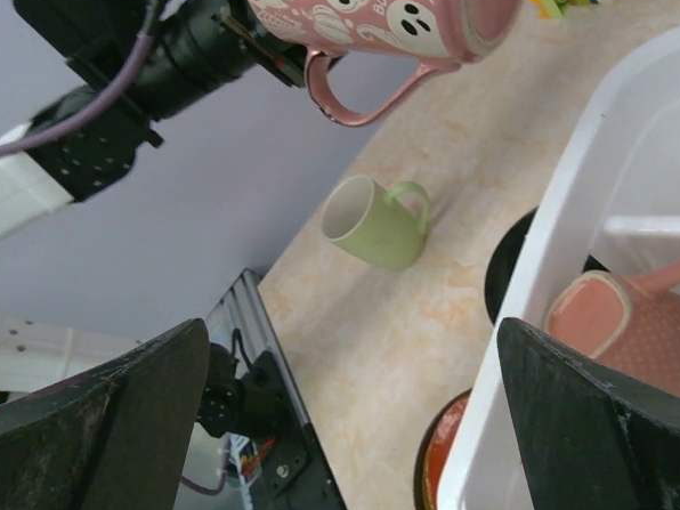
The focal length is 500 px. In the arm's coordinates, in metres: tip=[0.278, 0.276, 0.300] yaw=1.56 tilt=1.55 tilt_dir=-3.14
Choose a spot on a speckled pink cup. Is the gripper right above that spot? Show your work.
Speckled pink cup: pixel (658, 337)
Spot straight below the gripper: (648, 498)
Offset right in the picture ~ 0.059 m
Offset up in the picture ~ 0.041 m
Picture right, in the arm's axes = (cos(yaw), sin(yaw)) = (cos(1.56), sin(1.56)) = (0.011, 1.000)
Picture up, in the arm's axes = (-sin(yaw), cos(yaw)) = (-1.000, 0.011)
Move = offset right * picture right + offset up * picture up = 0.059 * (0.011, 1.000) + 0.041 * (-1.000, 0.011) = (-0.040, 0.059) m
New position = tip + move = (0.278, 0.276) + (-0.040, 0.059) = (0.238, 0.335) m
Length of the move = sqrt((-0.040)**2 + 0.059**2) = 0.071 m
Lined up (within 0.02 m)? 0.071 >= 0.02, so no
